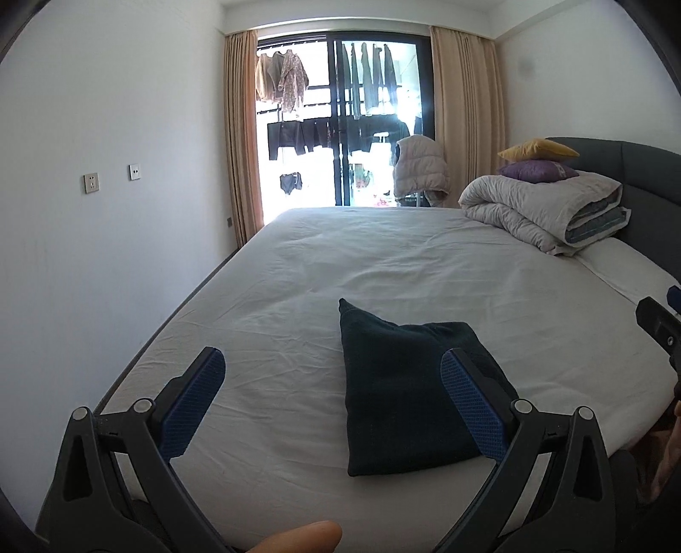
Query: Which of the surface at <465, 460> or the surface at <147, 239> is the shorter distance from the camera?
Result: the surface at <465, 460>
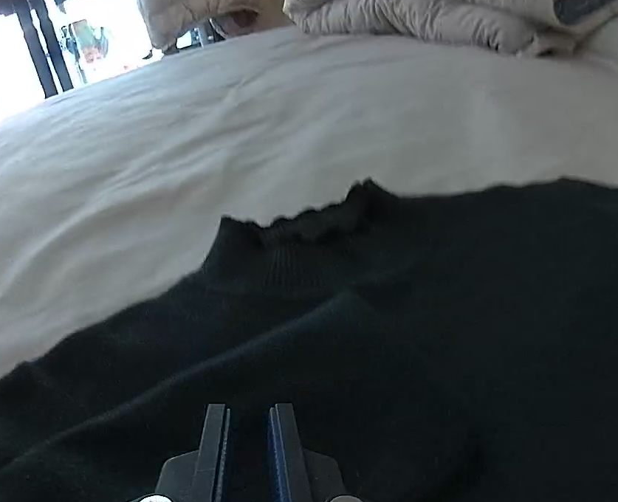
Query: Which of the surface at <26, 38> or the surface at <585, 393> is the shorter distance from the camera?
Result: the surface at <585, 393>
